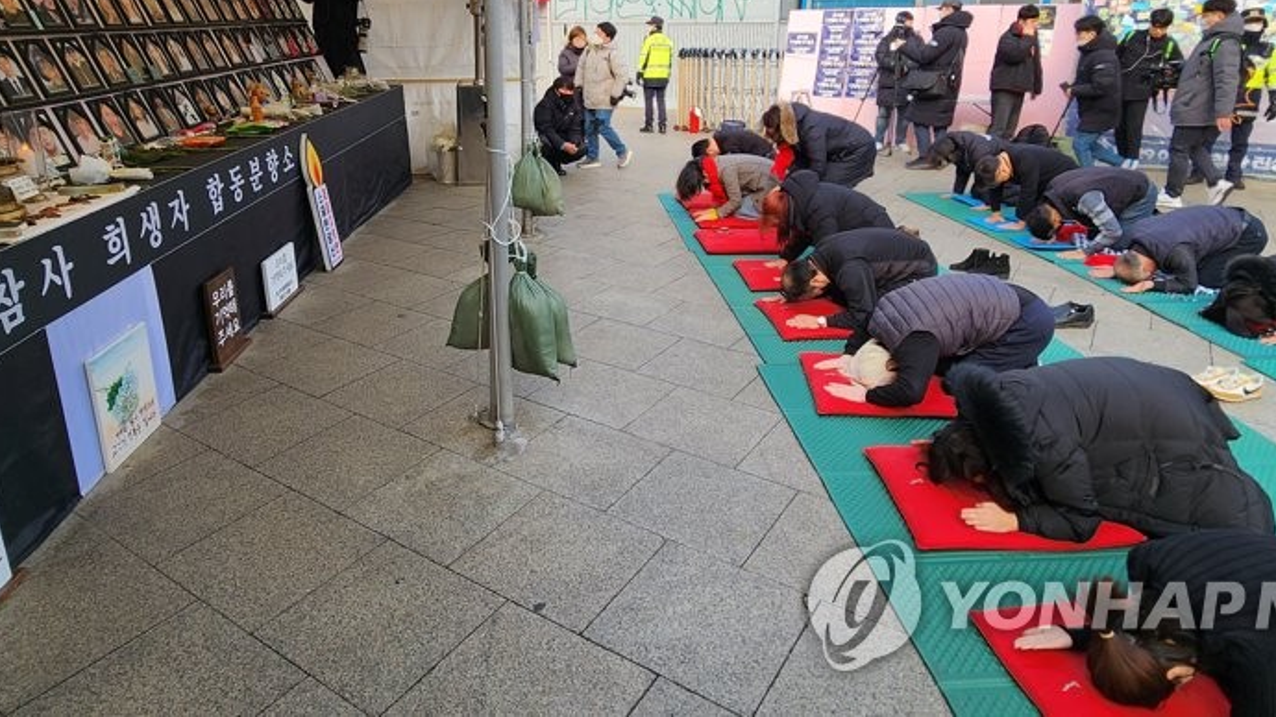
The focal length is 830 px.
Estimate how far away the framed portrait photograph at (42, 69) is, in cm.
425.2
